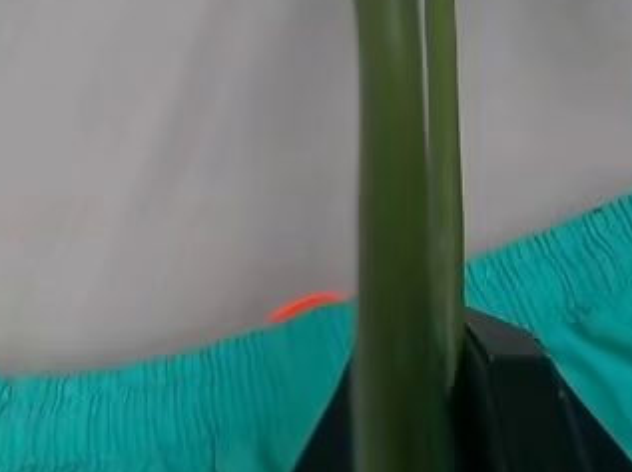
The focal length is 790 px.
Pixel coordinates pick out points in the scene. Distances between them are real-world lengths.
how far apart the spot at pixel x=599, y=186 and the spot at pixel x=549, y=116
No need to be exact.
3 cm
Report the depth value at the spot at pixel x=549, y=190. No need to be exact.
26 cm
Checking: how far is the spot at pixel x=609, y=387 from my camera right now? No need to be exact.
20 cm
